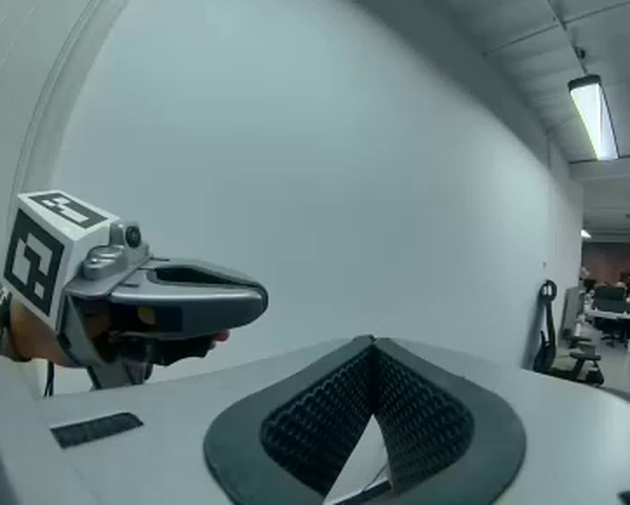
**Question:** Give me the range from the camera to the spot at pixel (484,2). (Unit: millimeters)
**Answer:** 803 mm

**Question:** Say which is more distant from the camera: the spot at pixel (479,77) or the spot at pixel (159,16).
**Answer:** the spot at pixel (479,77)

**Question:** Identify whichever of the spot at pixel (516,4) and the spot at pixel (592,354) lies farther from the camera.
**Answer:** the spot at pixel (592,354)

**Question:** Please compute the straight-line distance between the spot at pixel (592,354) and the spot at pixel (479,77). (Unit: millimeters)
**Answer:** 2232 mm

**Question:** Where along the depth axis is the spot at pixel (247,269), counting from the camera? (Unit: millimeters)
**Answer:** 761 mm

